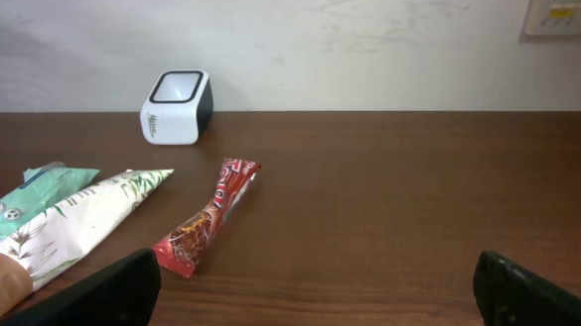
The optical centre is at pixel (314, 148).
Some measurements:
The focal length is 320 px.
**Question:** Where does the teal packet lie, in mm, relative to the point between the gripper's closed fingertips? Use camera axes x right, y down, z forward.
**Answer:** [-309, 4, 283]

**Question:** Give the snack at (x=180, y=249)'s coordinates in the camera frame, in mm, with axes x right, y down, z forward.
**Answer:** [-128, 96, 304]

